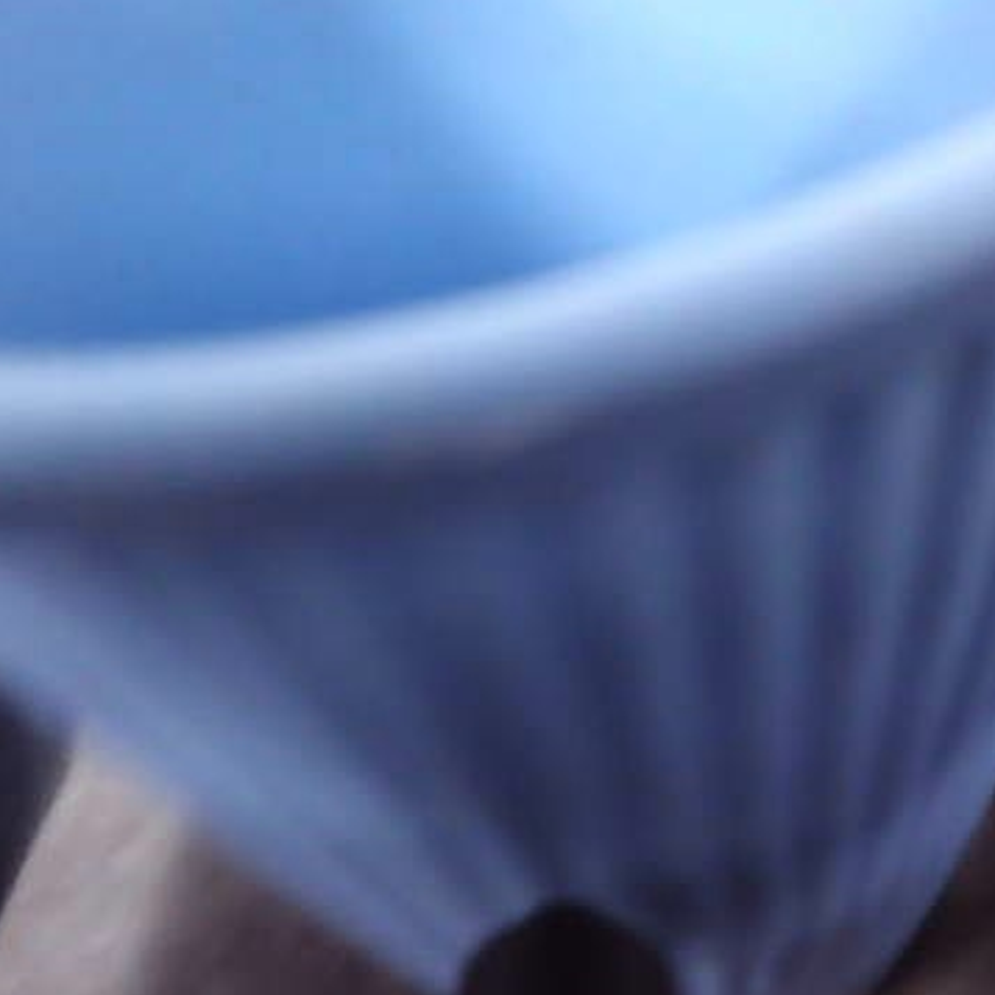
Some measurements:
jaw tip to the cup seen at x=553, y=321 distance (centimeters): 9.0
